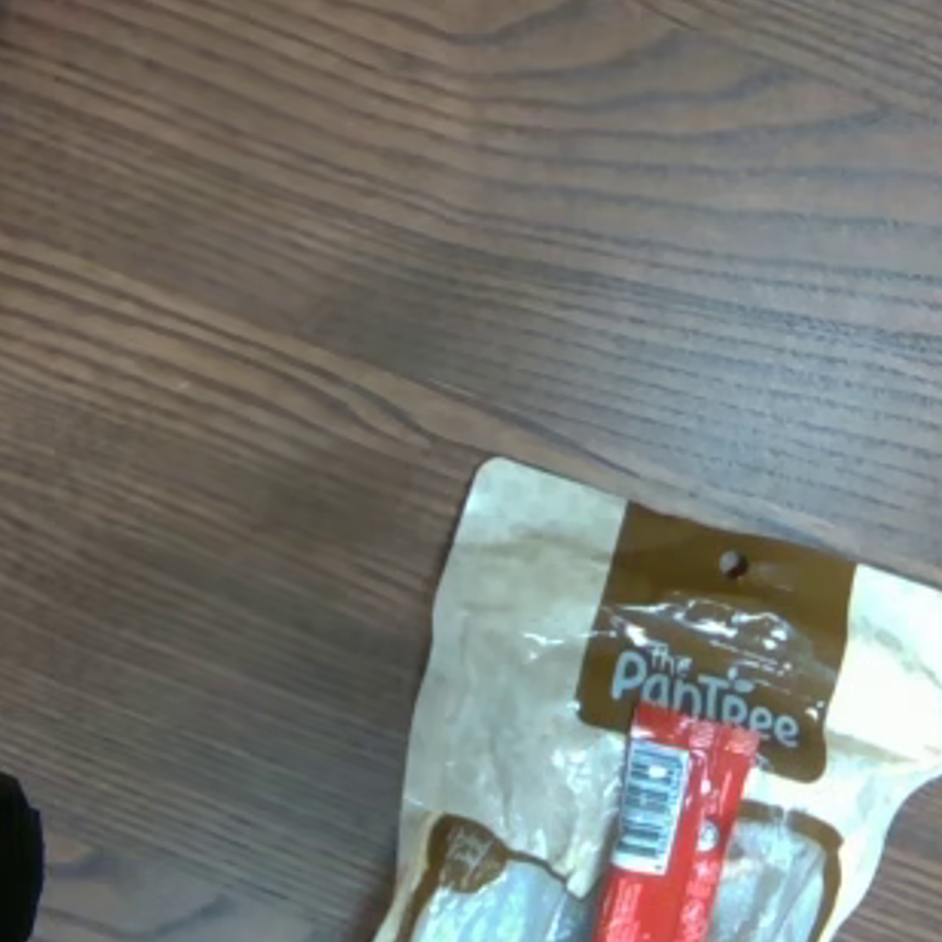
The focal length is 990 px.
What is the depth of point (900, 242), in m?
0.286
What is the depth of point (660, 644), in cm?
26.8
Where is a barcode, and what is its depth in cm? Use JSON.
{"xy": [653, 766], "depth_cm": 25.8}
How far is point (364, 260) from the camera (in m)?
0.286
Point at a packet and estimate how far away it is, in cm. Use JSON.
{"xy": [614, 608], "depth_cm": 27.0}
